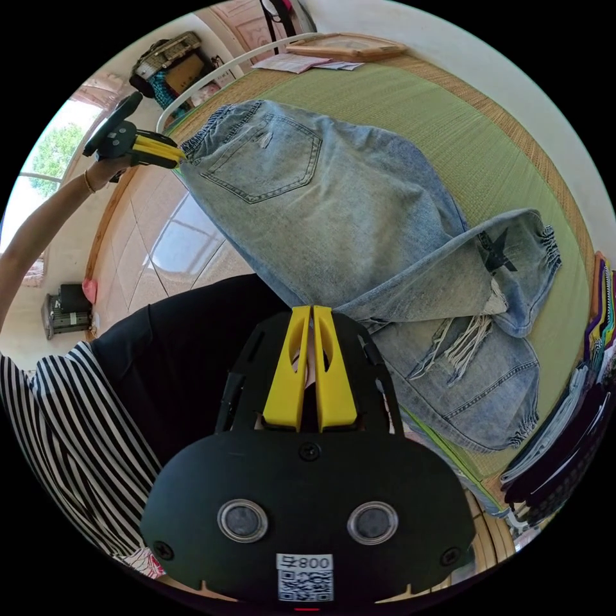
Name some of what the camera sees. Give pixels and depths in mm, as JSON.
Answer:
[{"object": "jeans", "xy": [346, 206], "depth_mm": 192}]

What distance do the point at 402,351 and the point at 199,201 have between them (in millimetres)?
340

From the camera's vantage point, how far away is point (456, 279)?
0.563ft

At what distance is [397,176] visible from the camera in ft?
0.59

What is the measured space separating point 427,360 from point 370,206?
19.5 centimetres

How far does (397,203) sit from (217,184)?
25.5cm

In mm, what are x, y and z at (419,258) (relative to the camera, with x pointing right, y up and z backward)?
(129, 63, -183)

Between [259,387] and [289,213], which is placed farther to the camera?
[289,213]

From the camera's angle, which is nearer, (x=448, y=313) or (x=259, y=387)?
(x=259, y=387)

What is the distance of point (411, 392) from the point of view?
0.18 meters

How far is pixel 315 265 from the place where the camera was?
19.5 centimetres

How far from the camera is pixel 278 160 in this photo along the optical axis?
0.20 metres

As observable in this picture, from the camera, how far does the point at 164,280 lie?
0.87 meters

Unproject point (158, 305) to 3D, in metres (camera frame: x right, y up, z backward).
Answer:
(-0.209, 0.009, -0.197)

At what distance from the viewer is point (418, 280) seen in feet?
0.56

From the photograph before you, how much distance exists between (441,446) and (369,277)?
260 millimetres

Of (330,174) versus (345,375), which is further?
(330,174)

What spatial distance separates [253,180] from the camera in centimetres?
20.7
